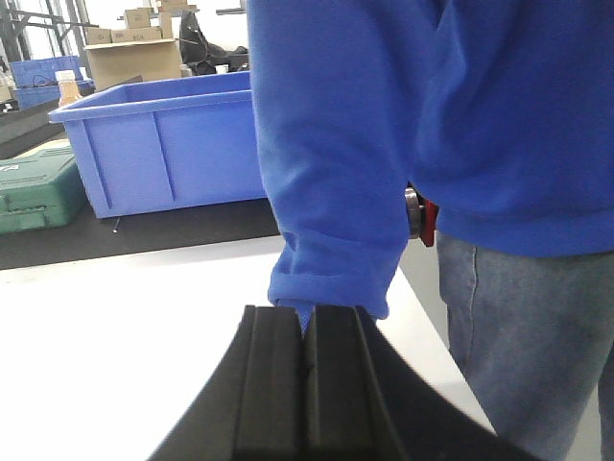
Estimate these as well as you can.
### Determine the distance from the point at <200, 399> to the white table located at <126, 318>. (in centimeters) Round it.
51 cm

### Please tell me the depth of the point at <205, 416> as seen from the camera. (in centimeters) Round it.
8 cm

### Is the white table located at <126, 318> further away from the camera than the point at <193, 146>? Answer yes or no.
no

### Is the point at <487, 64> less than 30 cm out from the lens? Answer yes or no.
no

### For this photo, is the point at <590, 312> or the point at <156, 274> closer to the camera?
the point at <590, 312>

